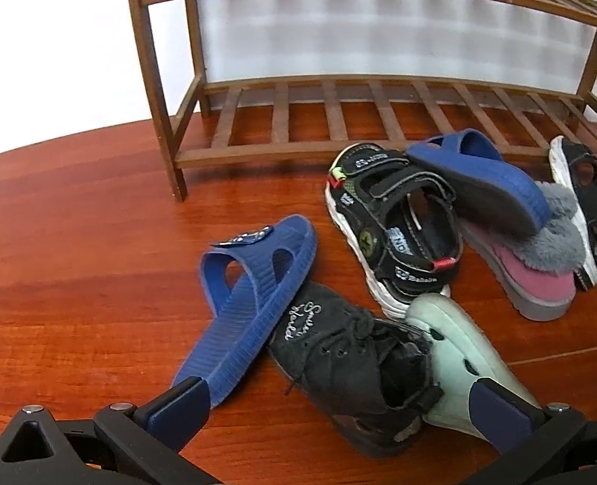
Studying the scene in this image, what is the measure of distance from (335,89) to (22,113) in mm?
572

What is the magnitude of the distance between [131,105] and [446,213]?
554mm

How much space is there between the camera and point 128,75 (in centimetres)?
59.8

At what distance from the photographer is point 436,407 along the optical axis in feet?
0.801

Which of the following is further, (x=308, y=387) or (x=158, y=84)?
(x=158, y=84)

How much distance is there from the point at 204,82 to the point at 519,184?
510mm

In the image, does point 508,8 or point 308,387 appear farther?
point 508,8

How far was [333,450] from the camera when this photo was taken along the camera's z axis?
27.5cm

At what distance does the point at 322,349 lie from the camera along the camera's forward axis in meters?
0.283

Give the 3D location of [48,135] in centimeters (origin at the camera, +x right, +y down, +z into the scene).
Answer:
(-47.5, -21.0, 65.4)

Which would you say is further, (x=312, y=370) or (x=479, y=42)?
(x=479, y=42)

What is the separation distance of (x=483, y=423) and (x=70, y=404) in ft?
1.113

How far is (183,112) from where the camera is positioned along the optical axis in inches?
19.51

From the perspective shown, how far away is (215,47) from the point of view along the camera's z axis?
0.578m

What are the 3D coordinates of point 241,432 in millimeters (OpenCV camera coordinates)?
(-46, 143, 289)

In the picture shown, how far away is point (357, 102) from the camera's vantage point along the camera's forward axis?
0.650 metres

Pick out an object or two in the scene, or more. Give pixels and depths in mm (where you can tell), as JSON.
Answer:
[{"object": "blue slipper", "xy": [247, 300]}, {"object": "black strap sandal", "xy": [389, 229], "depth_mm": 345}, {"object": "pale green clog", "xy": [465, 360], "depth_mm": 248}, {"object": "black lace shoe", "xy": [351, 365]}]

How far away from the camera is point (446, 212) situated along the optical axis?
1.084 ft
